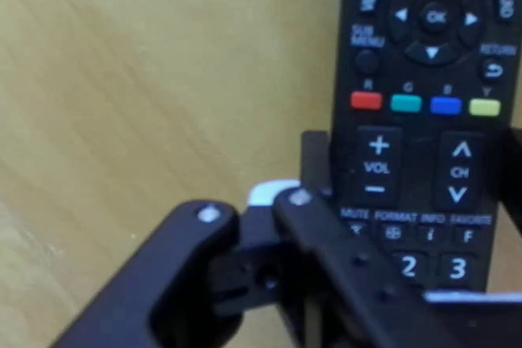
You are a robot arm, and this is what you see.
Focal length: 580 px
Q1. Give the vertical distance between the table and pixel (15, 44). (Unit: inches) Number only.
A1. 0.0

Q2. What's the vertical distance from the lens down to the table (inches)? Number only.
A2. 7.4

